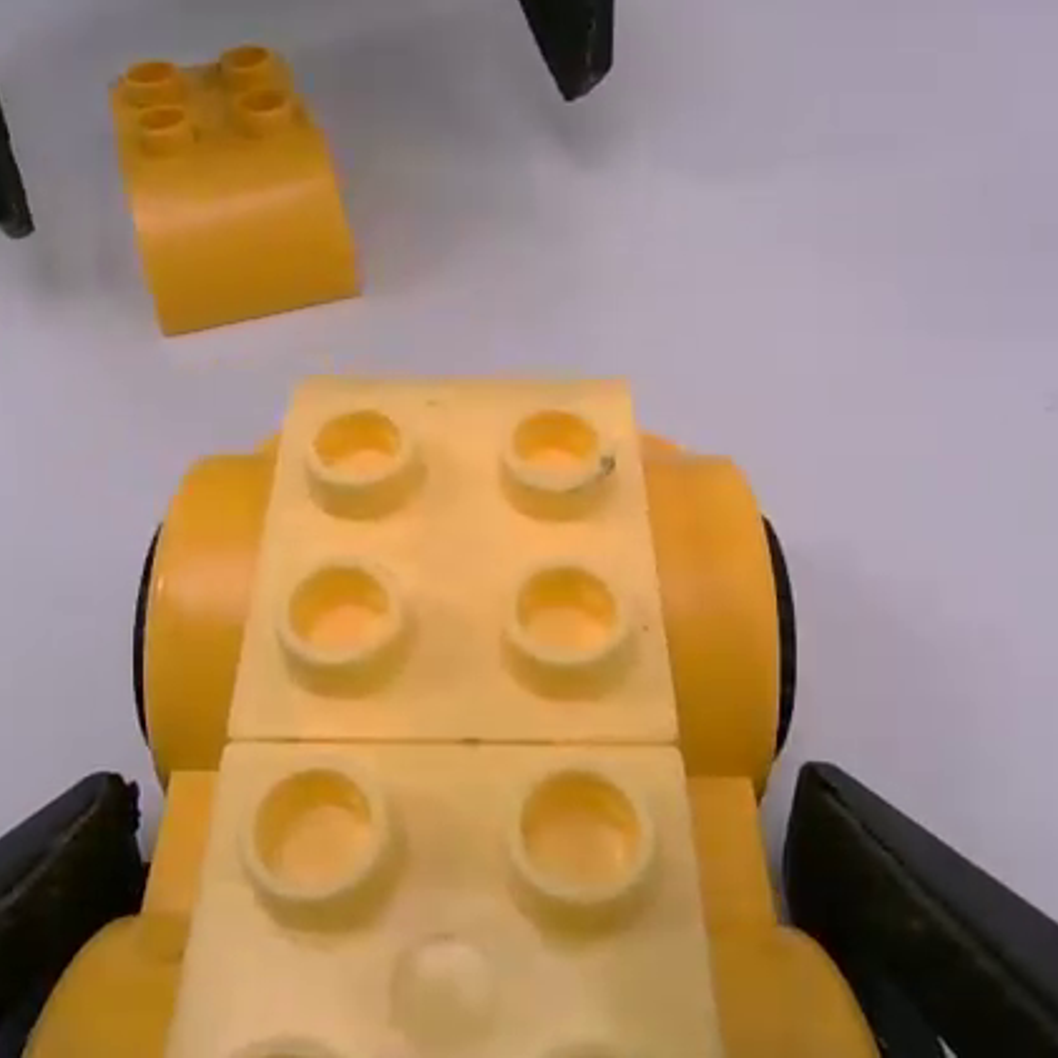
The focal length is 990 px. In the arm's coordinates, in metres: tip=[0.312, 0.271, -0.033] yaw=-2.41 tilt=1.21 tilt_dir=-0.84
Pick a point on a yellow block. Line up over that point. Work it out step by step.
Yellow block: pixel (229, 177)
Going straight down, the gripper lands at: (465, 827)
Error right in the image ≈ -0.036 m
Error up in the image ≈ 0.098 m
Image right, in the arm's axes = (cos(yaw), sin(yaw)) = (cos(-2.41), sin(-2.41)) = (-0.744, -0.668)
Image up, in the arm's axes = (-sin(yaw), cos(yaw)) = (0.668, -0.744)
Move = error right · image right + error up · image up = -0.036 · (-0.744, -0.668) + 0.098 · (0.668, -0.744) = (0.092, -0.049) m
Goal = tip + move = (0.312, 0.271) + (0.092, -0.049) = (0.404, 0.222) m
Length of the move = √(0.092² + (-0.049)²) = 0.104 m
Lined up before moving (within 0.02 m)? 0.104 ≥ 0.02, so no
